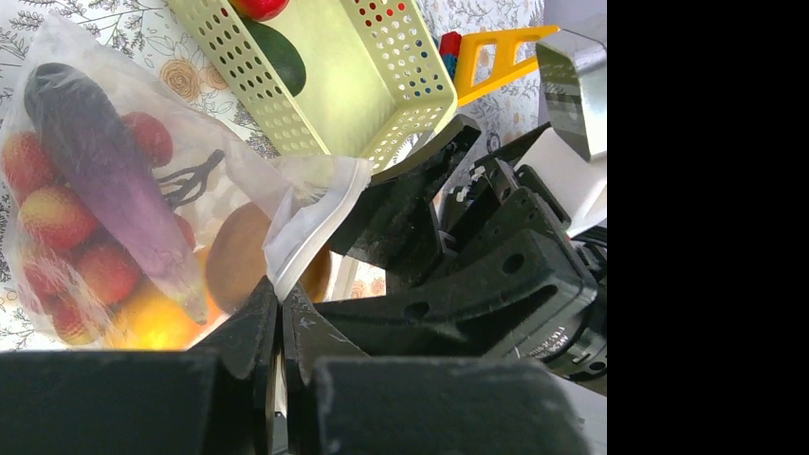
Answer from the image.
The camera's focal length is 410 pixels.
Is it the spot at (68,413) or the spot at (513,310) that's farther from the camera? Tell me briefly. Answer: Probably the spot at (513,310).
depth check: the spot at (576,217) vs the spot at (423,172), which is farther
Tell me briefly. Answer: Probably the spot at (423,172).
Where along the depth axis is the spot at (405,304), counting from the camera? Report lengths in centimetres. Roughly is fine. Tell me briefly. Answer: Close to 14 centimeters.
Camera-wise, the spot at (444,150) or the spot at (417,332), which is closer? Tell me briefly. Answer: The spot at (417,332), it seems.
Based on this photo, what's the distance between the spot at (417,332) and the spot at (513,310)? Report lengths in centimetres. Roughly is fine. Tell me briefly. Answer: Roughly 3 centimeters in a straight line.
